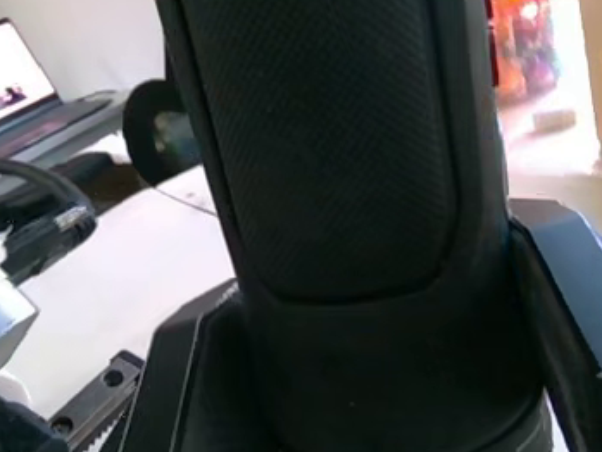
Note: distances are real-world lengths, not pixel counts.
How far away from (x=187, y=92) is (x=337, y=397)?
37 mm

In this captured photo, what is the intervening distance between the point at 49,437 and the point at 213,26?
0.123m

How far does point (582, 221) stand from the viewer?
0.076 m

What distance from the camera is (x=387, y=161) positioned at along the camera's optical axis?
0.211ft

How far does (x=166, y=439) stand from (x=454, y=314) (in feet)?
0.104

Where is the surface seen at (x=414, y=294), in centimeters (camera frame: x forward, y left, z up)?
(6.9, -1.2, -0.7)

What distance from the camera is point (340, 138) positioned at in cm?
6.4

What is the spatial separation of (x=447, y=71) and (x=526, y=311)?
0.098 feet

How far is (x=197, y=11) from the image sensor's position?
63 millimetres

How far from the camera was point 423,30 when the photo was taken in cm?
6.1

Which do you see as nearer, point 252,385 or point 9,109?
point 252,385

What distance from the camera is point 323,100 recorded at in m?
0.063

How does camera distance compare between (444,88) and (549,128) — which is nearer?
(444,88)

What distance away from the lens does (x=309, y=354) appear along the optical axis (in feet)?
0.245

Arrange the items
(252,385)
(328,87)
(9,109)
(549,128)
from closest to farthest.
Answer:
1. (328,87)
2. (252,385)
3. (549,128)
4. (9,109)

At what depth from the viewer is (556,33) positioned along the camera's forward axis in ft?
1.593

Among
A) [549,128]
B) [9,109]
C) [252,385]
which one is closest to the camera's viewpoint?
[252,385]

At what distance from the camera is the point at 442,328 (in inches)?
2.79

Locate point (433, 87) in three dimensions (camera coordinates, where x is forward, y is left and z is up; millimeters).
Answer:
(62, -12, 13)

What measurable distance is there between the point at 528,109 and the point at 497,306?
446 millimetres

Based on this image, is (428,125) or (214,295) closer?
(428,125)

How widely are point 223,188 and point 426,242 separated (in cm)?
2.2

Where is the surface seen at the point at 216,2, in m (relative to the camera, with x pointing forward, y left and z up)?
(0.062, 0.008, 0.020)
